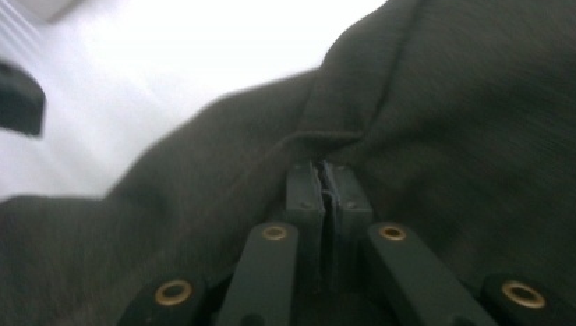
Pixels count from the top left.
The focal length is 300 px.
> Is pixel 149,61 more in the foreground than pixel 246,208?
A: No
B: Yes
A
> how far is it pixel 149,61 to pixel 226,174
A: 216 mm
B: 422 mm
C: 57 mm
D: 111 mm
D
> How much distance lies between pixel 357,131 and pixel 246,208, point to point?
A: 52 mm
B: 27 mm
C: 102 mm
A
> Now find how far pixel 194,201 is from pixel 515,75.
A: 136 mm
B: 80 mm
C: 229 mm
A
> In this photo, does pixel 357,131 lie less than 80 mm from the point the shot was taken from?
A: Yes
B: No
B
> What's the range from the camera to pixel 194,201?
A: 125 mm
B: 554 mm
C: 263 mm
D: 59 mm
A
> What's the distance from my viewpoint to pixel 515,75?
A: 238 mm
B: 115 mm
B
